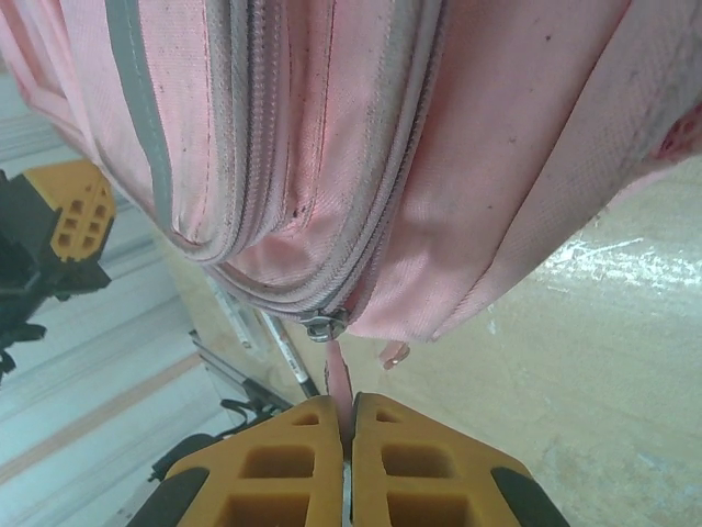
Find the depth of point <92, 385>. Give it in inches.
25.8 in.
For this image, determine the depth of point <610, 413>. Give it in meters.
0.177 m.
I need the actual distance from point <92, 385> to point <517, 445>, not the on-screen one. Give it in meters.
0.656 m.
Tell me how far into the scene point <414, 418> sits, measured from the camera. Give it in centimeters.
7.9 cm.
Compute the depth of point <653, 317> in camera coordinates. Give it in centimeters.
14.6 cm.
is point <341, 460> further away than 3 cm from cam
Yes.
